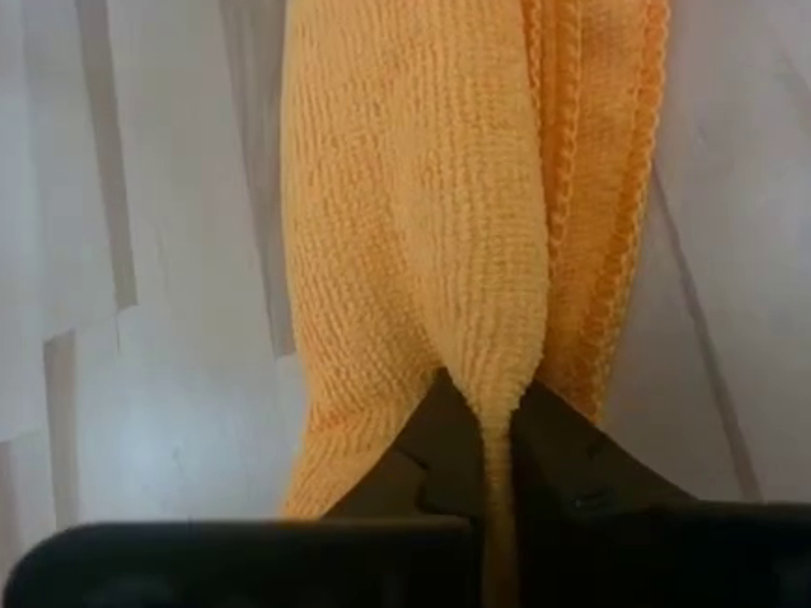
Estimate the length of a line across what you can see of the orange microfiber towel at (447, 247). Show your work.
Actual size ~ 6.6 cm
Edge pixels: (285, 239), (635, 257)
Apparent size = sqrt((635 - 285)**2 + (257 - 239)**2) = 350 px
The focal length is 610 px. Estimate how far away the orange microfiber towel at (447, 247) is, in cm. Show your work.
Distance = focal length * actual size / apparent size = 610 * 6.6 / 350 = 11.5 cm
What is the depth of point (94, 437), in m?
0.144
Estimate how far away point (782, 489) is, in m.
0.080
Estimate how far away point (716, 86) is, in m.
0.093
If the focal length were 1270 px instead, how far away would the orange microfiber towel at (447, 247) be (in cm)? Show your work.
Distance = focal length * actual size / apparent size = 1270 * 6.6 / 350 = 23.9 cm
